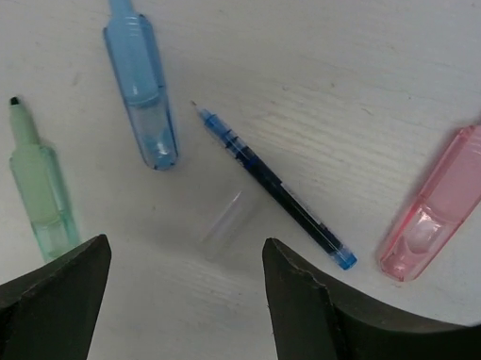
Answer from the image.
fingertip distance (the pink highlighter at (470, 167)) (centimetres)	14.3
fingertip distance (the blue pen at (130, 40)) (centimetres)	12.0
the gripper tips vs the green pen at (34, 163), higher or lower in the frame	lower
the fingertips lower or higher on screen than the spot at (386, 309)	higher
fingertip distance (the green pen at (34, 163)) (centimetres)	12.1
